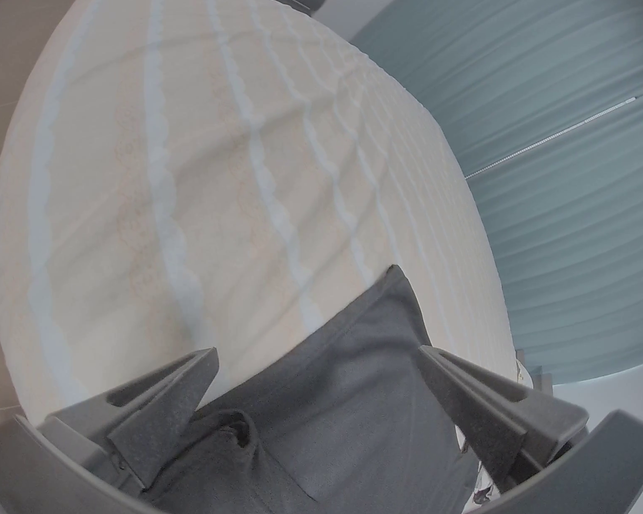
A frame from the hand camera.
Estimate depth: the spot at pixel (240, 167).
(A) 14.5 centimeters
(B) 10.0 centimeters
A
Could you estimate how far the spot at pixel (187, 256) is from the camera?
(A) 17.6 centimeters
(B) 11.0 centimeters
B
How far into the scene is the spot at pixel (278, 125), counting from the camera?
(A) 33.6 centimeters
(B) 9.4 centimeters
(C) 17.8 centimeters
C
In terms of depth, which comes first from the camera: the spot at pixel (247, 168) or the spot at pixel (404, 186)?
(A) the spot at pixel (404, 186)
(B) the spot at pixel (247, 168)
B
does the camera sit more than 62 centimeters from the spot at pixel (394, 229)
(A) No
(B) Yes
A
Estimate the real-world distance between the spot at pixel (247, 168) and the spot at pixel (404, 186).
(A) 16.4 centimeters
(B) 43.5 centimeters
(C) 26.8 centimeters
C
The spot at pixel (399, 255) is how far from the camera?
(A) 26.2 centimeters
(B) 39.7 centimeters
A
